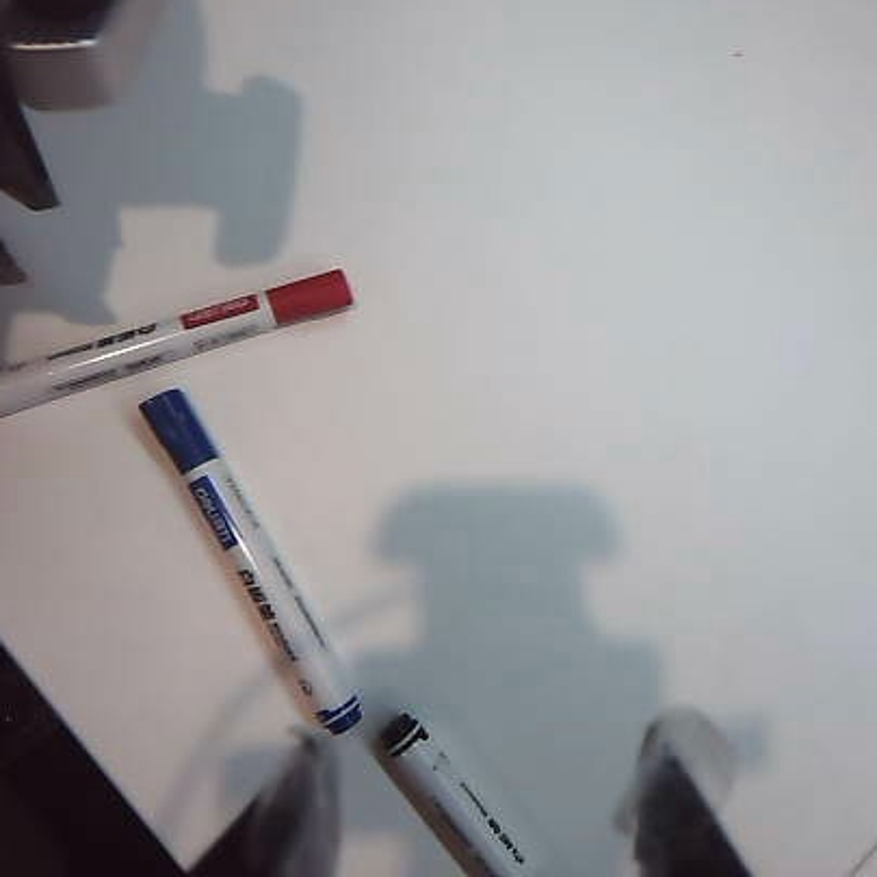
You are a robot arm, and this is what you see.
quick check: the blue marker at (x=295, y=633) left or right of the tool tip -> left
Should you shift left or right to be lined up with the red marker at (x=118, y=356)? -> left
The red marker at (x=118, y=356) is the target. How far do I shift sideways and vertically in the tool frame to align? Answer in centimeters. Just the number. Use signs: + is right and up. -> [-17.1, -11.3]
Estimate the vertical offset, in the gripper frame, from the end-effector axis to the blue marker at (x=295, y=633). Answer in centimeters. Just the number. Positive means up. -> -19.8
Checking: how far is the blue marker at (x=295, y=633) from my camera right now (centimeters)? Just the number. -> 36.6
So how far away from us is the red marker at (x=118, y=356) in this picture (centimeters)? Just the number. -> 37.1
